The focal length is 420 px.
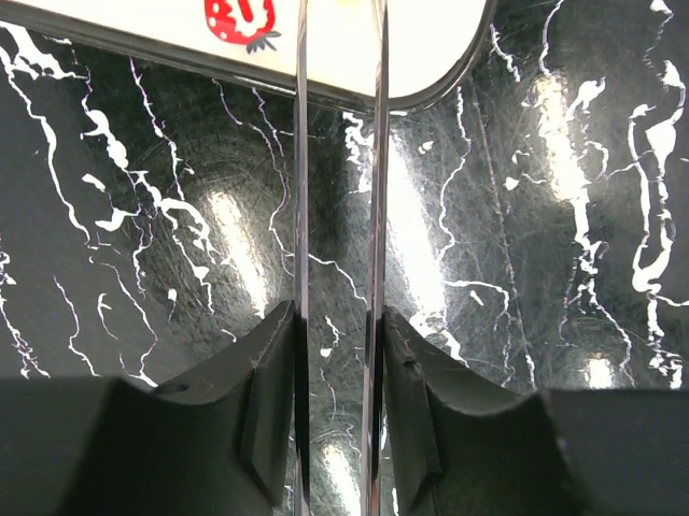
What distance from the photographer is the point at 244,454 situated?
0.063 metres

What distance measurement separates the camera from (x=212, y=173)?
0.208 meters

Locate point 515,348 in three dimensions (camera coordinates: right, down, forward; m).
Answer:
(0.100, 0.051, 0.247)

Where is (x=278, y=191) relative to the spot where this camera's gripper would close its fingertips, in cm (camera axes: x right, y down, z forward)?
(-3.2, -5.5, 6.3)

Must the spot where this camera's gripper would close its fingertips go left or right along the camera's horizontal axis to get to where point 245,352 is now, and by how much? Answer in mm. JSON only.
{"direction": "left", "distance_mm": 21}

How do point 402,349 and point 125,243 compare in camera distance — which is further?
point 125,243

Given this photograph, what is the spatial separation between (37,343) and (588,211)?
0.311 meters

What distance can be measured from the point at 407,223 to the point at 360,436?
0.138m

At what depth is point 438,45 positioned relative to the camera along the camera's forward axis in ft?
0.603

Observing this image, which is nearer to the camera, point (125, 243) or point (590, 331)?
point (125, 243)

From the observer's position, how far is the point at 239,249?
221mm

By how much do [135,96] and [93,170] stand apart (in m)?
0.042

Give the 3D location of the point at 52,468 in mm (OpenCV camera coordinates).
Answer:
(-21, 15, 29)

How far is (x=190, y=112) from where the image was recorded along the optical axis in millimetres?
199

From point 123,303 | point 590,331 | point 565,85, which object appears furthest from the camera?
point 590,331

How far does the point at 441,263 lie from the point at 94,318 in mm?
193

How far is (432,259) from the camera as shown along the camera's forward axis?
0.228 m

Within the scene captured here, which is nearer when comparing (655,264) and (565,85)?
(565,85)

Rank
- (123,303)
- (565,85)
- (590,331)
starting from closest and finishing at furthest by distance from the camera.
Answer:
1. (565,85)
2. (123,303)
3. (590,331)

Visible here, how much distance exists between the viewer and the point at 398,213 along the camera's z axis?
219 mm

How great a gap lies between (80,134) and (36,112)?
0.069ft

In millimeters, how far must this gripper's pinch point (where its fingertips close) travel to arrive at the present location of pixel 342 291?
82

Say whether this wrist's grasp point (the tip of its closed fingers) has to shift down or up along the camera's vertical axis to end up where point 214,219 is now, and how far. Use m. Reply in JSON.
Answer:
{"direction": "up", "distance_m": 0.041}

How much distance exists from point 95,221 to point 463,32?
19.8cm

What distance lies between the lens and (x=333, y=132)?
8.07 inches

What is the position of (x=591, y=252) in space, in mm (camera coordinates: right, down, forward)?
(136, -6, 231)

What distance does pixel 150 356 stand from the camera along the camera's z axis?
23.7 cm
